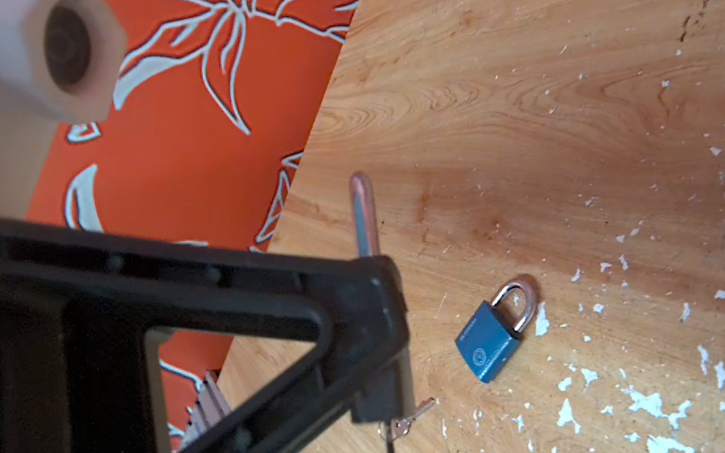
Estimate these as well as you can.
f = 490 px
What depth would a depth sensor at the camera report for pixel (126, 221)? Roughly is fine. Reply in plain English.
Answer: It's 68 cm away.
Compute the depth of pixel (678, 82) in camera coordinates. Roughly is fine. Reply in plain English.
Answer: Roughly 27 cm from the viewpoint.
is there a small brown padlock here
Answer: Nope.
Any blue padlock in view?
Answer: Yep.
